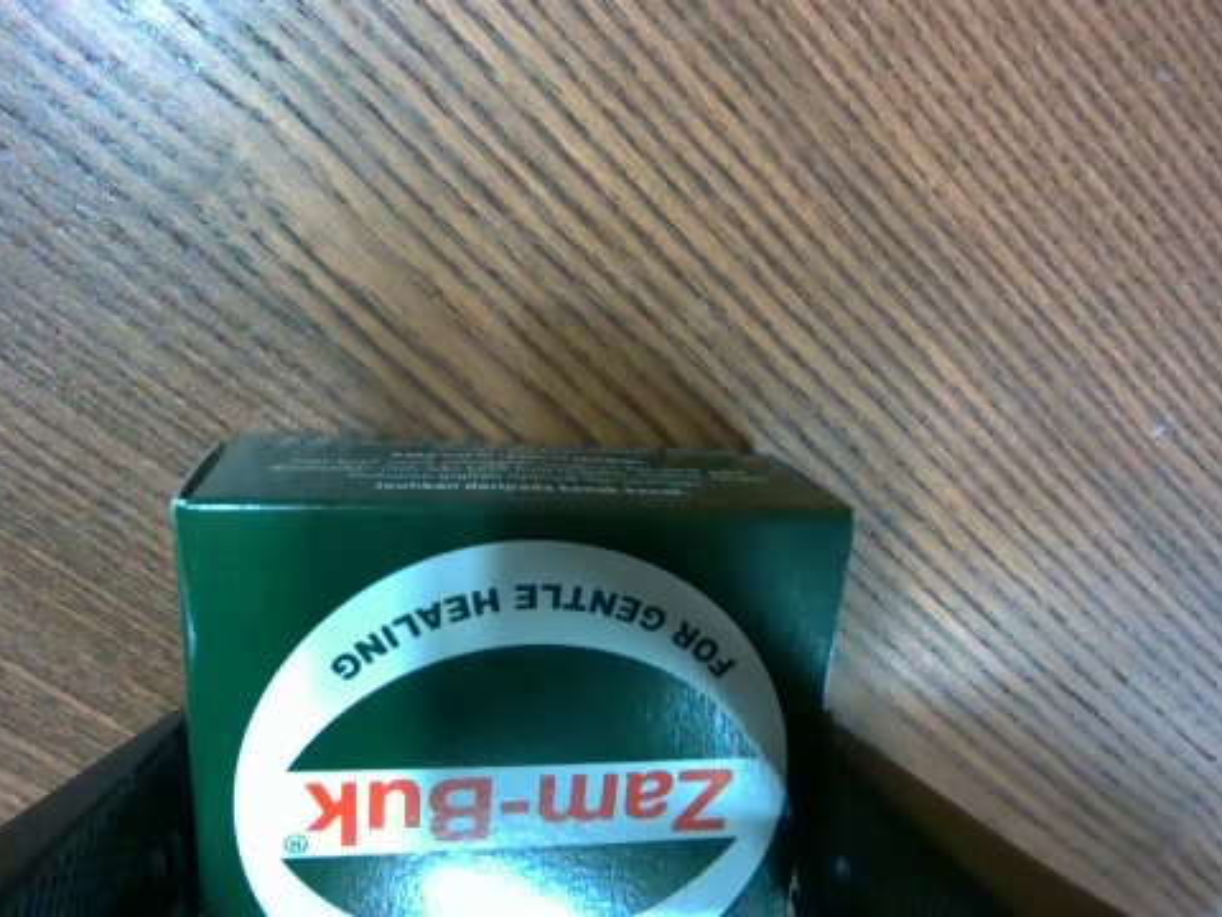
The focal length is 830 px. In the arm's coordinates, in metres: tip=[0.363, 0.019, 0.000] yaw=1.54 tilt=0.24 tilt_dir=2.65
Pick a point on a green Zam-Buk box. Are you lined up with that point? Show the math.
Green Zam-Buk box: pixel (507, 625)
Where the gripper would land: (500, 752)
Offset right in the image ≈ -0.001 m
Offset up in the image ≈ 0.022 m
Image right, in the arm's axes = (cos(yaw), sin(yaw)) = (cos(1.54), sin(1.54)) = (0.031, 1.000)
Image up, in the arm's axes = (-sin(yaw), cos(yaw)) = (-1.000, 0.031)
Move = offset right × image right + offset up × image up = -0.001 × (0.031, 1.000) + 0.022 × (-1.000, 0.031) = (-0.022, 0.000) m
New position = tip + move = (0.363, 0.019) + (-0.022, 0.000) = (0.341, 0.019) m
Distance to move = √((-0.022)² + 0.000²) = 0.022 m
Lined up (within 0.02 m)? 0.022 ≥ 0.02, so no
